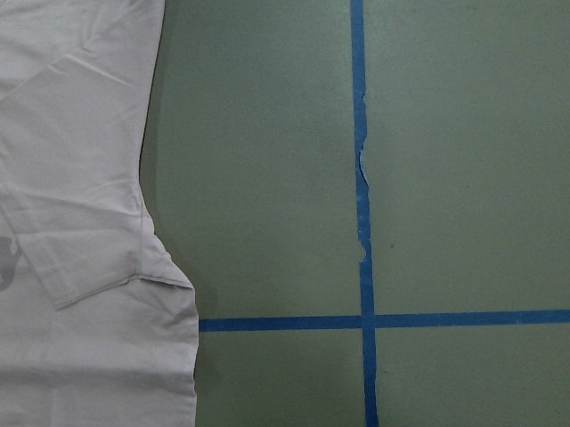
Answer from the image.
Let me know the depth of the surface at (115, 274).
approximately 32.6 cm
If you stretched a string from the surface at (293, 390) straight to the surface at (557, 356), how long would it be?
approximately 20.0 cm
distance camera the surface at (149, 89)
approximately 33.6 cm
Say the depth of the surface at (480, 52).
approximately 32.4 cm
From the camera, how far is the surface at (364, 250)?
approximately 31.9 cm
Estimate the camera's range to the surface at (557, 356).
approximately 30.8 cm
For this image, determine the depth of the surface at (293, 390).
approximately 31.5 cm
